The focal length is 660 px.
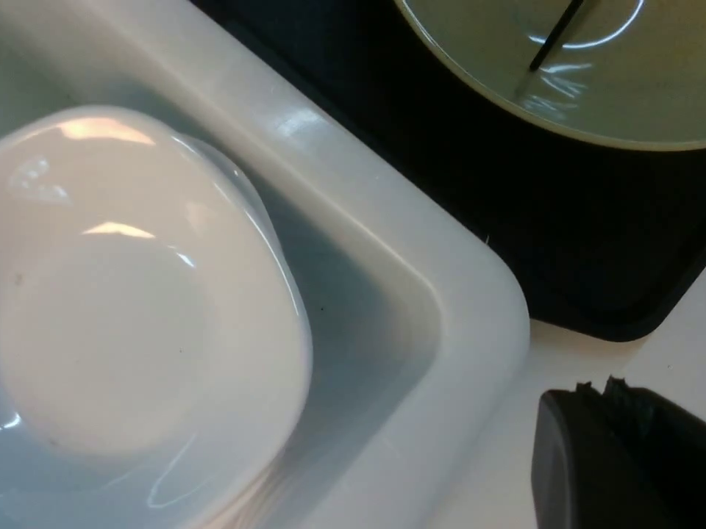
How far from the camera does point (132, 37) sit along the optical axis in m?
0.182

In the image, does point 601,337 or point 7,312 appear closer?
point 7,312

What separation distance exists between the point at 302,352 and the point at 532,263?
6.24 inches

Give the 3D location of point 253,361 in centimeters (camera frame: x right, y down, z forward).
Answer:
(-2.8, 2.8, 18.8)

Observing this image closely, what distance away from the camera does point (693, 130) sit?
26.9 centimetres

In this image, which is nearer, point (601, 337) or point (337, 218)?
point (337, 218)

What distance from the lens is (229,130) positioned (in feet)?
0.591

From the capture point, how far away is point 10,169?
18.9 centimetres

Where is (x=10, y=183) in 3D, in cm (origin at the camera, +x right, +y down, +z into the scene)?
(-9.8, -2.3, 19.0)

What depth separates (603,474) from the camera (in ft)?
0.278

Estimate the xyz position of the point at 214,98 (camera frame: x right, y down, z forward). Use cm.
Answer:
(-3.7, -4.5, 17.8)

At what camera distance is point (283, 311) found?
18.6 cm

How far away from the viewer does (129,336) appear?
198 millimetres

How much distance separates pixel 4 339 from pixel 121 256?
43 millimetres

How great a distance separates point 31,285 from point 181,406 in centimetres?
5.8

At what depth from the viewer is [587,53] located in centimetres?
33.3

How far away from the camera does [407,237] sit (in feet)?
0.552

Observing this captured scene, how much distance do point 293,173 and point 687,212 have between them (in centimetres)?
22.2

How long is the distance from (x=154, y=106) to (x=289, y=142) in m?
0.057

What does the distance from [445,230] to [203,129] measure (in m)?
0.076

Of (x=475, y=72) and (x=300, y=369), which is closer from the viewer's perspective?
(x=300, y=369)
